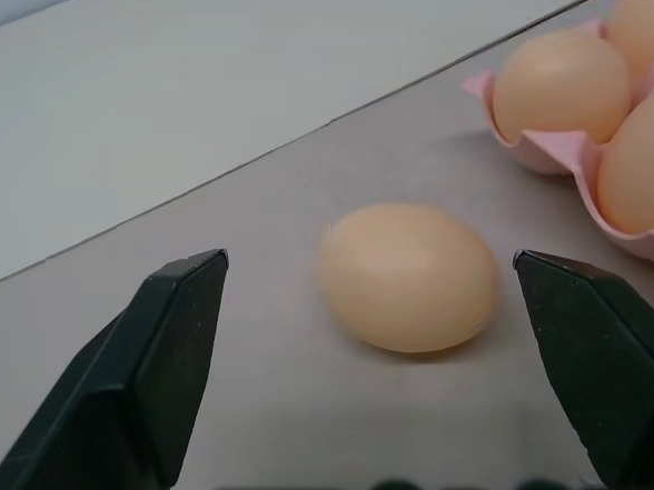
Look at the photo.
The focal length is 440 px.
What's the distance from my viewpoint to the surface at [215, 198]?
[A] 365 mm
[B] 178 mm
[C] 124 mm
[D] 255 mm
[B]
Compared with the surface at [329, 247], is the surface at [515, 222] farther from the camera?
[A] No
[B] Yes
[B]
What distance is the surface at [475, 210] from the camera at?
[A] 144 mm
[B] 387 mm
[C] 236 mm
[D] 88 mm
[A]
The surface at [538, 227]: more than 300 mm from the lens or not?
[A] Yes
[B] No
[B]
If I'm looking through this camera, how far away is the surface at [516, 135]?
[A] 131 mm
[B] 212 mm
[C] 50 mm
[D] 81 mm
[A]
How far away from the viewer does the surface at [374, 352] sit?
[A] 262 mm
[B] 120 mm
[B]
